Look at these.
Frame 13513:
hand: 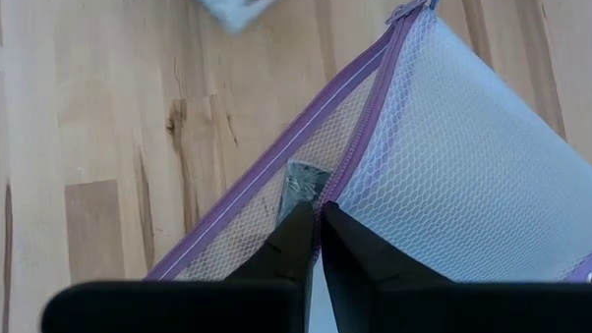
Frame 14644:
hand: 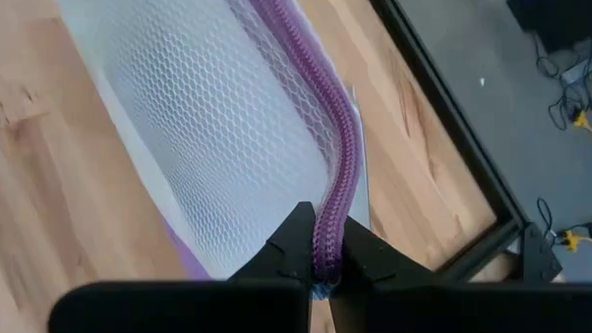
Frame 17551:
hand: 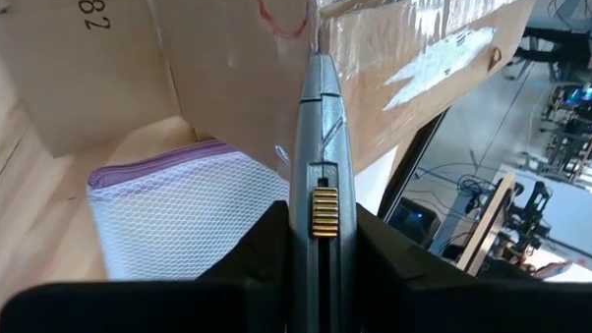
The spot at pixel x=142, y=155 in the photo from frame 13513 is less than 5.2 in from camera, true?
no
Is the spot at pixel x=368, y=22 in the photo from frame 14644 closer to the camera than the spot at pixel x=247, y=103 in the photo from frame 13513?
no
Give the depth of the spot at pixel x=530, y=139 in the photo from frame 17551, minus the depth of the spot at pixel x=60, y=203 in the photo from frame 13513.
140.9 in
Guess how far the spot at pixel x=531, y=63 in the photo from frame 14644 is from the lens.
75.7 in
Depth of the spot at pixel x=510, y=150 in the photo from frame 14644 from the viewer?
67.4 in
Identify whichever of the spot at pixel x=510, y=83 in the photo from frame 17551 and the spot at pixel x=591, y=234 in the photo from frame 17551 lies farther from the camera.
the spot at pixel x=510, y=83 in the photo from frame 17551
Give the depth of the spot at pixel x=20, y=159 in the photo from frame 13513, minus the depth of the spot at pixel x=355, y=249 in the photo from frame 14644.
6.9 in
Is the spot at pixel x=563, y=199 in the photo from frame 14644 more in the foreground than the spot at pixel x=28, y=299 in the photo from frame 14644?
no
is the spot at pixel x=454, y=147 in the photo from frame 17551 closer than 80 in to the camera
no
